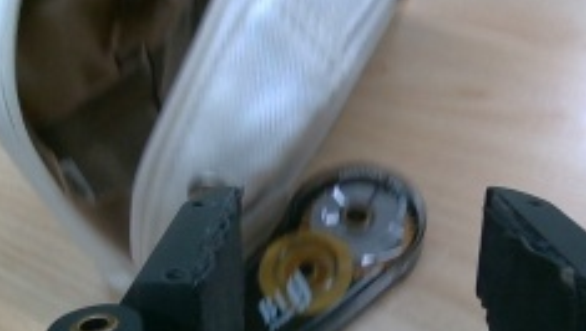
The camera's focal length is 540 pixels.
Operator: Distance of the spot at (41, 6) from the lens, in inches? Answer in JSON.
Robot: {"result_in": 5.8}
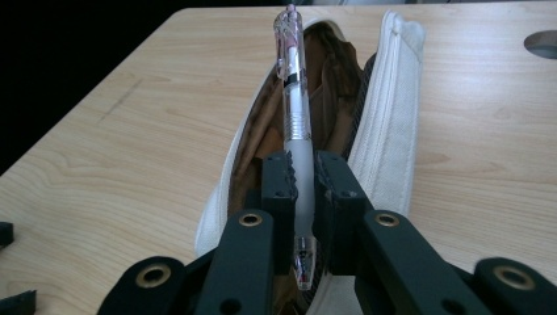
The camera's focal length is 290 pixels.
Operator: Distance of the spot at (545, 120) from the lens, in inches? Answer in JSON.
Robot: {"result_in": 9.2}
